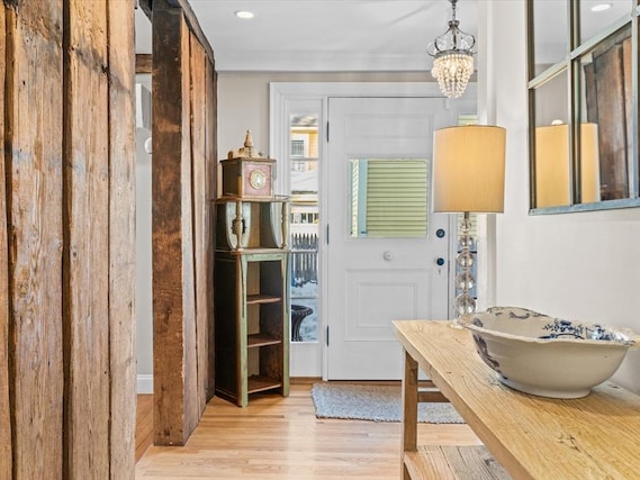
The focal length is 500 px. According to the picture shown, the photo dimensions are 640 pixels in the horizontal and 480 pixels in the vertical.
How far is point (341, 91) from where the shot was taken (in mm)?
3649

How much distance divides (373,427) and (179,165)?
1.82 meters

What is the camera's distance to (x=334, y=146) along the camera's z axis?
3.66 meters

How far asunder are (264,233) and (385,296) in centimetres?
100

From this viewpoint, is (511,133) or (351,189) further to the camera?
(351,189)

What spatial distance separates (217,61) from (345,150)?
1.11 metres

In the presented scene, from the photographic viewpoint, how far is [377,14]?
113 inches

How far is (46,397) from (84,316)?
0.72 feet

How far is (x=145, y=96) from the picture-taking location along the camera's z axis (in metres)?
3.44

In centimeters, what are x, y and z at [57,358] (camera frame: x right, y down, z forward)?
(-59, 26, 112)

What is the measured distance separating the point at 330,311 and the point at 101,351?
2.43 metres

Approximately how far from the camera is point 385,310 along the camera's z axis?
366 centimetres

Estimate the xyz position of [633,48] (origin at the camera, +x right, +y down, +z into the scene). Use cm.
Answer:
(69, -42, 108)

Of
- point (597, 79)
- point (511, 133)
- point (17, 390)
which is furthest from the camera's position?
point (511, 133)

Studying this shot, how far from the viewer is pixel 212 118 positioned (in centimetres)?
347

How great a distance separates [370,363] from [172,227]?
184 cm

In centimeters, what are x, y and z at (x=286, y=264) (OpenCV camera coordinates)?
(-23, 17, 339)

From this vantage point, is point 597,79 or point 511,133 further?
point 511,133

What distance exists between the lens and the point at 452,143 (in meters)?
1.71

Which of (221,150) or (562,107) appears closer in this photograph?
(562,107)

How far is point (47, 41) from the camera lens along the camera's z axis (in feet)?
3.48

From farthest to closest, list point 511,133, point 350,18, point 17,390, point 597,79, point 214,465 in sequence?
1. point 350,18
2. point 214,465
3. point 511,133
4. point 597,79
5. point 17,390

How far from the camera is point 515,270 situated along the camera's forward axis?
1.74 metres
